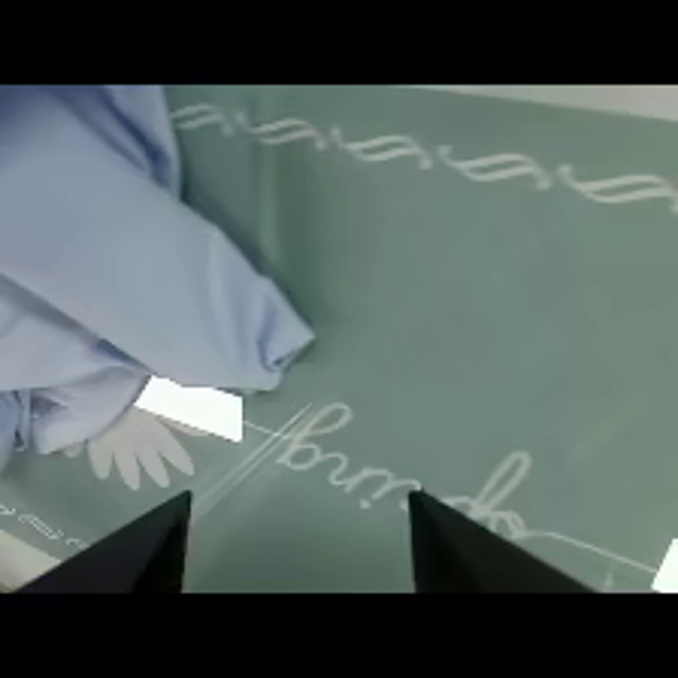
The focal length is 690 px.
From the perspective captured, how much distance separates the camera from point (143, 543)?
0.510 ft

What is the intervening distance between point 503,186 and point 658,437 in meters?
0.090

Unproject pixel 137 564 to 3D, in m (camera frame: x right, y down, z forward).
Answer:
(-0.033, 0.039, 0.146)

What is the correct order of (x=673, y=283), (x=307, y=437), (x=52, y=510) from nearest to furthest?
1. (x=673, y=283)
2. (x=307, y=437)
3. (x=52, y=510)

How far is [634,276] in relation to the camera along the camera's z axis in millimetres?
199

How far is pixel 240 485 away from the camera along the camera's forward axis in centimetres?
30.7

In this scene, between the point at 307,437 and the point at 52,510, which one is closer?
the point at 307,437

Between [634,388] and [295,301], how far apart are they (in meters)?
0.116

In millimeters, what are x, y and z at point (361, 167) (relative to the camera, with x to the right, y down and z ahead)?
(22, -67, 223)

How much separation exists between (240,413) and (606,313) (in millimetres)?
145

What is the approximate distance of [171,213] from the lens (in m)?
0.253

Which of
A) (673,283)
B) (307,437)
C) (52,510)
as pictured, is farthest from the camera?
(52,510)

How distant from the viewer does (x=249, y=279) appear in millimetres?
253

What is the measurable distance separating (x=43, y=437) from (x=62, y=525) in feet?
0.214

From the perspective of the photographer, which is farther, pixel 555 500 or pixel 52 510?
pixel 52 510

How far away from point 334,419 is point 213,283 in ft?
0.227

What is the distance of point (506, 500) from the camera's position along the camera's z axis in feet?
0.807

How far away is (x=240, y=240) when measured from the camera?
255 mm

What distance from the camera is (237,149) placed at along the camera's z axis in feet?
0.789

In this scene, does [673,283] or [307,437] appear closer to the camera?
[673,283]

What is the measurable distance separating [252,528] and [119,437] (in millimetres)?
78

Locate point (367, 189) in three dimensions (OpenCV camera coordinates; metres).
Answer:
(0.024, -0.061, 0.225)

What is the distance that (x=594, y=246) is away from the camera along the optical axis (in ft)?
0.659
